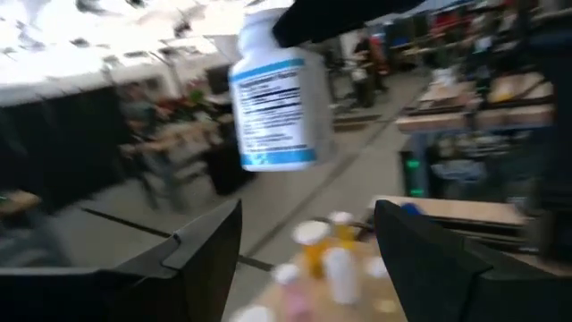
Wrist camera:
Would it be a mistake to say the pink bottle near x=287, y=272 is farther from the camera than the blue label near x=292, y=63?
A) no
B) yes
A
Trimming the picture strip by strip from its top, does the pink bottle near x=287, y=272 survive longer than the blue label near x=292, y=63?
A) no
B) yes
B
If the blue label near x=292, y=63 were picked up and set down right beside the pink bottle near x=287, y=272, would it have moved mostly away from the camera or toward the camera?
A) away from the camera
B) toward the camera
A
